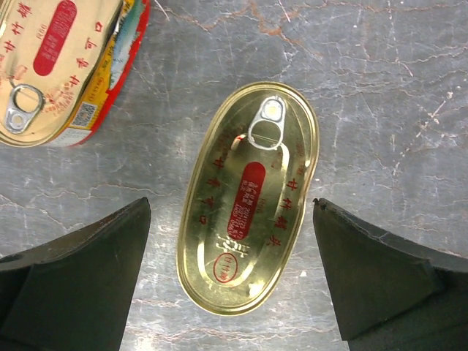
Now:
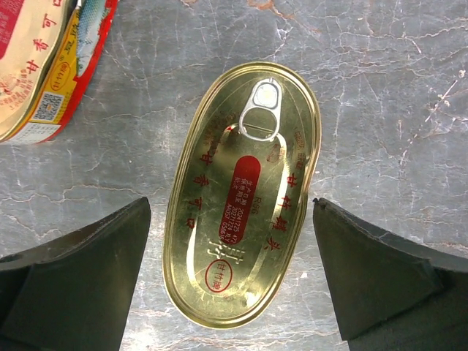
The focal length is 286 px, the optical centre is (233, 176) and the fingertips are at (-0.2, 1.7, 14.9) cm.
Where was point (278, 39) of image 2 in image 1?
[284, 61]
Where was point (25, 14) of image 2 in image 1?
[71, 38]
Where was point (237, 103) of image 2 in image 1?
[246, 116]
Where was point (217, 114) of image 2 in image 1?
[229, 125]
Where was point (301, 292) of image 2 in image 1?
[300, 289]
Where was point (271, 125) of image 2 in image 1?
[276, 136]
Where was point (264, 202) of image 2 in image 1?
[268, 203]
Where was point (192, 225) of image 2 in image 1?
[204, 221]
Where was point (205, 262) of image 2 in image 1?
[214, 255]
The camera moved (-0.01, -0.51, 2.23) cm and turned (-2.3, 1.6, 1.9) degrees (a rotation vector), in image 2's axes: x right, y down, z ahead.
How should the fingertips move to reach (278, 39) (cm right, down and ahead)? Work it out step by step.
Same point in image 1: (284, 61)
Lens distortion: small
With the camera's turn undone = (284, 61) rotated by (2.3, -1.6, -1.9) degrees = (273, 46)
Parallax in y = 46 - 39 = 7 px, too small to triangulate
Depth ≈ 18.3 cm
Right of the camera = (x - centre x) × depth / focal length = (278 - 233) × 18.3 / 286 = 2.9 cm
Down from the camera = (y - centre y) × depth / focal length = (39 - 176) × 18.3 / 286 = -8.8 cm
From the fingertips = (right, down, depth) - fingertips = (2.9, -8.8, 18.3) - (-0.2, 1.7, 14.9) = (3.1, -10.5, 3.4) cm
Between the fingers? no
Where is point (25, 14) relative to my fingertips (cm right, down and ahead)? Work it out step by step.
Same point in image 1: (71, 38)
Lens distortion: small
With the camera's turn undone = (71, 38) rotated by (2.3, -1.6, -1.9) degrees = (52, 27)
Parallax in x = 52 - 25 = 27 px
Pixels from centre = 52 - 233 = -181 px
Depth = (focal length × move right - pixels from centre × move ahead) / parallax = (286 × (-0.01) - (-181) × 2.23) / 27 = (-2.86 - (-403.63)) / 27 = 400.77 / 27 = 14.8 cm
Right of the camera = (x - centre x) × depth / focal length = (25 - 233) × 14.8 / 286 = -10.8 cm
Down from the camera = (y - centre y) × depth / focal length = (14 - 176) × 14.8 / 286 = -8.4 cm
From the fingertips = (right, down, depth) - fingertips = (-10.8, -8.4, 14.8) - (-0.2, 1.7, 14.9) = (-10.6, -10.1, -0.1) cm
Between the fingers? no
